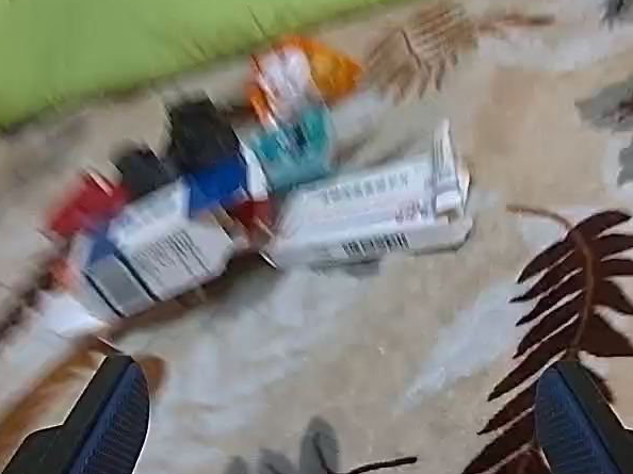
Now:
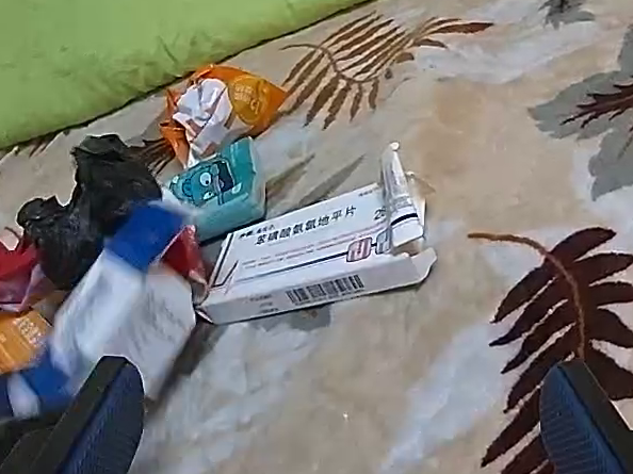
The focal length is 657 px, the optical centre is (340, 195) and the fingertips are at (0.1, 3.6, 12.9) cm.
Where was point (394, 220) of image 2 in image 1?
[439, 190]
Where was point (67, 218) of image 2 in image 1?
[156, 165]
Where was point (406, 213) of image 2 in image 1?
[450, 185]
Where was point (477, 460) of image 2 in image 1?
[485, 395]
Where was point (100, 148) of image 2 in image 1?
[191, 106]
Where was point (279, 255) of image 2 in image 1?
[339, 211]
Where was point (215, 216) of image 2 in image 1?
[288, 174]
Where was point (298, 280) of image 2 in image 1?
[353, 235]
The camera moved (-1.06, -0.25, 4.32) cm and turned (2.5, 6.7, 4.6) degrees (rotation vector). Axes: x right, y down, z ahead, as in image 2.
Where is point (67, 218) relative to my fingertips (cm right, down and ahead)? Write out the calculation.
Same point in image 1: (156, 165)
Lens distortion: too large to triangulate
Depth ≈ 29.8 cm
Right of the camera ≈ -13.2 cm
Down from the camera ≈ 1.2 cm
From the fingertips = (right, down, depth) - fingertips = (-13.2, 1.2, 29.8) - (0.1, 3.6, 12.9) = (-13.3, -2.4, 16.9) cm
Between the fingers? no
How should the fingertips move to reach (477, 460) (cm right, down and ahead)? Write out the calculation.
Same point in image 1: (485, 395)
Lens distortion: large, but it has little effect on this depth
Corrected for the turn = (485, 395) rotated by (-2.5, -6.7, -4.6) degrees = (424, 413)
Parallax in x = 424 - 477 = -53 px
Pixels from centre = 424 - 340 = 84 px
Depth = (focal length × move right - pixels from centre × move ahead) / parallax = (657 × (-1.06) - 84 × 4.32) / (-53) = (-696.42 - 362.88) / (-53) = -1059.3 / (-53) = 20.0 cm
Right of the camera ≈ 4.5 cm
Down from the camera ≈ 8.7 cm
From the fingertips = (right, down, depth) - fingertips = (4.5, 8.7, 20.0) - (0.1, 3.6, 12.9) = (4.4, 5.1, 7.1) cm
Between the fingers? no
